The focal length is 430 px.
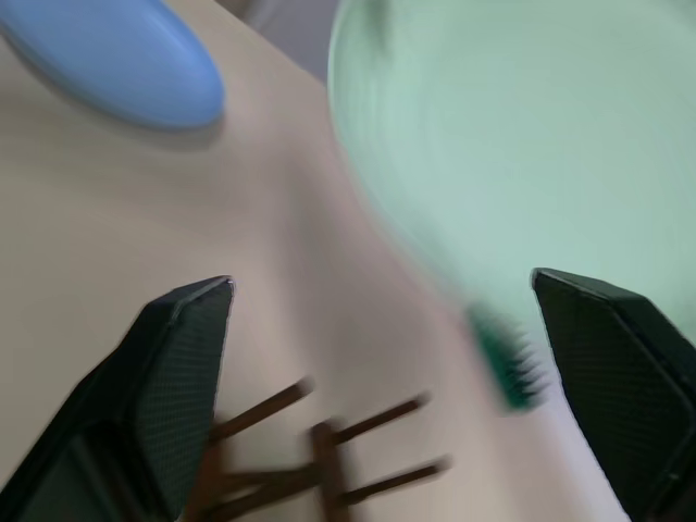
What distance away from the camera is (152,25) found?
0.415m

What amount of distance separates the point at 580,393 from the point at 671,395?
23 millimetres

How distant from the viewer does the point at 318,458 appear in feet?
0.902

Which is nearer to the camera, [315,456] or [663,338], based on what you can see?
[663,338]

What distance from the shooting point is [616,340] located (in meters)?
0.071

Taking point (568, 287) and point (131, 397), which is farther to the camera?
point (568, 287)

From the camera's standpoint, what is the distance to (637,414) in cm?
6.6

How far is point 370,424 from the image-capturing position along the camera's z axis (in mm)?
274

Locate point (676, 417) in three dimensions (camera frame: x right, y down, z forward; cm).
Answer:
(4.7, 2.2, 5.9)

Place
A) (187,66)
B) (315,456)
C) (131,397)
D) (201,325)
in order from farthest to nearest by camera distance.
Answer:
(187,66), (315,456), (201,325), (131,397)

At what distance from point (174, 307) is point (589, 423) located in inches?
3.07

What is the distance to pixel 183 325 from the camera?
0.234ft

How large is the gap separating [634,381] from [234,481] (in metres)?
0.227

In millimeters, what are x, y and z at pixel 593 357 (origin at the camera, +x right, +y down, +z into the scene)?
(46, 18, 77)

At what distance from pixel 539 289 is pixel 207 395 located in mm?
76

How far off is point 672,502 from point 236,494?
233 millimetres

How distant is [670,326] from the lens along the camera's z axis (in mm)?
67

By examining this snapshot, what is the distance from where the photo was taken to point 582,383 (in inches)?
3.19

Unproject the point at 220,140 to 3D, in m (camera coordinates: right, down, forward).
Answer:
(-0.116, -0.114, 0.407)

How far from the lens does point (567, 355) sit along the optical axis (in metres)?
0.087

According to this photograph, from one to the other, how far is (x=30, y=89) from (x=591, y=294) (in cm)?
33.7

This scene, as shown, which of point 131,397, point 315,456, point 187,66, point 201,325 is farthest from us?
point 187,66

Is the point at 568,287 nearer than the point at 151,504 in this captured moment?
No
